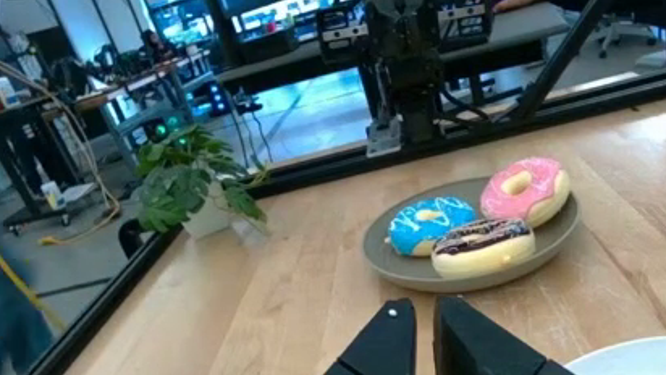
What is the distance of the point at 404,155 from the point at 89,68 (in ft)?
12.932

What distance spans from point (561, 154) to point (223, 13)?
90.3cm

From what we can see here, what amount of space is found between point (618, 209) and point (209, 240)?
490 millimetres

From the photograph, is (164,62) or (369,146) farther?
(164,62)

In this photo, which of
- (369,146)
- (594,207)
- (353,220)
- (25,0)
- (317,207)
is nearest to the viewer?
(594,207)

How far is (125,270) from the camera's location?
651 millimetres

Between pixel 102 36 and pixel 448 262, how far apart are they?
4.338 metres

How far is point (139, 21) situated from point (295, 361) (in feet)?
14.477

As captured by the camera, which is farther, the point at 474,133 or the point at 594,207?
the point at 474,133

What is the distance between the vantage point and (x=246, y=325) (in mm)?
471

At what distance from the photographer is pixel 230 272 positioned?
1.934 ft

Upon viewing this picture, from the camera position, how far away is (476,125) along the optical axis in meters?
0.748

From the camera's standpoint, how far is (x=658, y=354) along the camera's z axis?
0.879 feet

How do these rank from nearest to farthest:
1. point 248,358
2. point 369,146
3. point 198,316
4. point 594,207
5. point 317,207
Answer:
point 248,358 → point 594,207 → point 198,316 → point 317,207 → point 369,146

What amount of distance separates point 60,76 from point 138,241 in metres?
3.755

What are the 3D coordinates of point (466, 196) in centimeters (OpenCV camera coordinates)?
(14.0, 1.0, 53.8)

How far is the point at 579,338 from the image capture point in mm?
323

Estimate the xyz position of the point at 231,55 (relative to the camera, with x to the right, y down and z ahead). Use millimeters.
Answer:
(-241, -316, 1305)

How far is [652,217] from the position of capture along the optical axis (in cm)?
42.4

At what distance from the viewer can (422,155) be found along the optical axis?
2.438 feet

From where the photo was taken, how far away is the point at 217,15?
1.254 metres

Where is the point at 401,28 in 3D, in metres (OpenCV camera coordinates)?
(0.070, -0.158, 0.529)

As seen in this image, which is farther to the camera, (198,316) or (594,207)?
(198,316)
